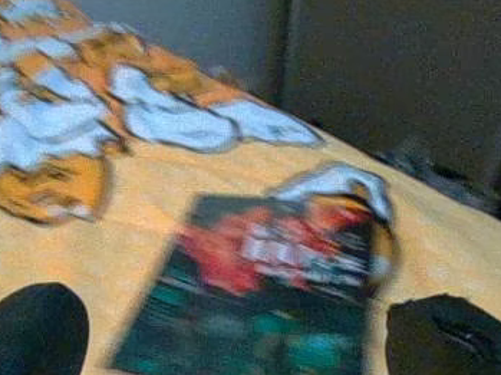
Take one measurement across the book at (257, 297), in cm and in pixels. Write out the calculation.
Actual size ≈ 12.8 cm
Opposite edges: (156, 276), (365, 321)
Size in pixels = sqrt((365 - 156)^2 + (321 - 276)^2) = 214 px
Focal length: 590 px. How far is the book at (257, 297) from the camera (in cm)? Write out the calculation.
Depth = focal length * actual size / size in pixels = 590 * 12.8 / 214 = 35.3 cm
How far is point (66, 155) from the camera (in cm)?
52.5
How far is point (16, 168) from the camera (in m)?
0.505
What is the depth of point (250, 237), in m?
0.402
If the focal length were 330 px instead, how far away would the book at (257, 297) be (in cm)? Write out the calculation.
Depth = focal length * actual size / size in pixels = 330 * 12.8 / 214 = 19.7 cm
